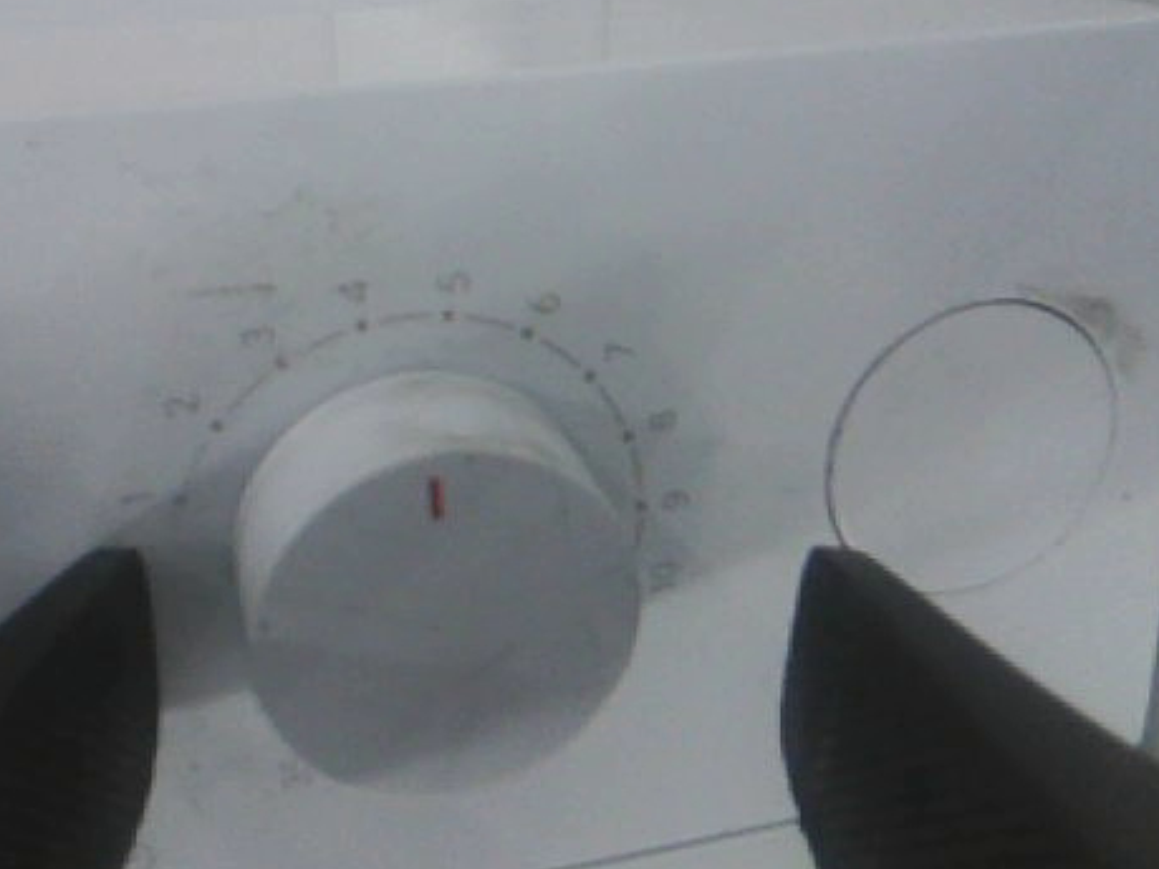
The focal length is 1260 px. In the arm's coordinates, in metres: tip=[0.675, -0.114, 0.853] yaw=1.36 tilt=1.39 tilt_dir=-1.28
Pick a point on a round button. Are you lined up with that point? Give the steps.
Round button: at (978, 438)
Where the gripper would land, going straight down: (477, 640)
Offset right in the image ≈ -0.014 m (measured in the arm's xy plane; from this camera angle, the point appears right of the landing spot)
Offset up in the image ≈ -0.002 m
Image right, in the arm's axes = (cos(yaw), sin(yaw)) = (cos(1.36), sin(1.36)) = (0.209, 0.978)
Image up, in the arm's axes = (-sin(yaw), cos(yaw)) = (-0.978, 0.209)
Move = offset right · image right + offset up · image up = -0.014 · (0.209, 0.978) + (-0.002) · (-0.978, 0.209) = (-0.001, -0.014) m
Target = tip + move = (0.675, -0.114) + (-0.001, -0.014) = (0.674, -0.128) m
Length of the move = √((-0.001)² + (-0.014)²) = 0.014 m
Lined up (within 0.02 m)? 0.014 < 0.02, so yes
